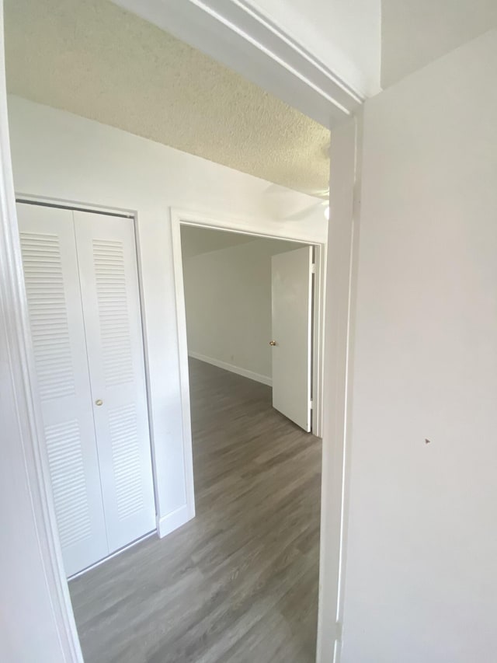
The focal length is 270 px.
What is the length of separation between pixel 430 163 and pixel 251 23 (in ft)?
1.47

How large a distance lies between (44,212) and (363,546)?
1824mm

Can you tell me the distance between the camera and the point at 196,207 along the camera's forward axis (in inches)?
65.8

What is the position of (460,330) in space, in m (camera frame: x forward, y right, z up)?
(0.58, 0.46, 0.00)

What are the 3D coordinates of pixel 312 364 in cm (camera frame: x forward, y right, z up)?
(282, 67, -34)

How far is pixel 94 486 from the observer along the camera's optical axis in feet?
4.90

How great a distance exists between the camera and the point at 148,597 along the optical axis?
141 centimetres

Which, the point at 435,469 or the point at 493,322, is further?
the point at 435,469

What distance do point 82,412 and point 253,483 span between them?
144 centimetres

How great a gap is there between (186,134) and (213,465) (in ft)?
8.05

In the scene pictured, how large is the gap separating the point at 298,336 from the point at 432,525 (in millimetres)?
2276

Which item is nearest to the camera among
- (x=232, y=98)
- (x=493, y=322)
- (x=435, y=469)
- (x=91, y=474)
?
(x=493, y=322)

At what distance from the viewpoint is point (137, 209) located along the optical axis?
146 centimetres

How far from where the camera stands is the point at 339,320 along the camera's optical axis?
32.6 inches

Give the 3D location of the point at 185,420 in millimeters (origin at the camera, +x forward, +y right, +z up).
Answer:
(1763, -409, -579)

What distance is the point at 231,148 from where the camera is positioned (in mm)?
1563

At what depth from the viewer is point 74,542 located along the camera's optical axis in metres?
1.47

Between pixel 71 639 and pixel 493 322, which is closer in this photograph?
pixel 71 639

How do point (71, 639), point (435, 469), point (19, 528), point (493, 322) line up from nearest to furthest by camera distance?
point (19, 528)
point (71, 639)
point (493, 322)
point (435, 469)

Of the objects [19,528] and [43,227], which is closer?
[19,528]

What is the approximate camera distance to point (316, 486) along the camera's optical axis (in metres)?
2.14

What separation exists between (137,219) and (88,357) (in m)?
0.78

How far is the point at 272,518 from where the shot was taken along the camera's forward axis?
1.86m
